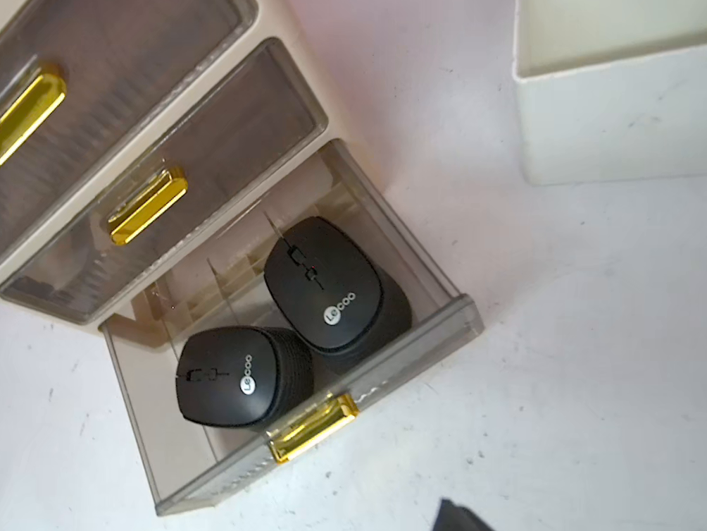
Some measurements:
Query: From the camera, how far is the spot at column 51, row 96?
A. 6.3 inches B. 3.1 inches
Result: A
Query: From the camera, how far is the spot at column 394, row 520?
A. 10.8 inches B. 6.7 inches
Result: A
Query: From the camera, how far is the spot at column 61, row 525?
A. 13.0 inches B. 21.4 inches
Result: A
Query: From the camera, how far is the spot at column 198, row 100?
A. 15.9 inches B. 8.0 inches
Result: B
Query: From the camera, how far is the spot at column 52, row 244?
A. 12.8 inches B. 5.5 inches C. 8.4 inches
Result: C
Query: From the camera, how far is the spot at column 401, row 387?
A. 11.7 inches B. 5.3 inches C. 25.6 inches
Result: A
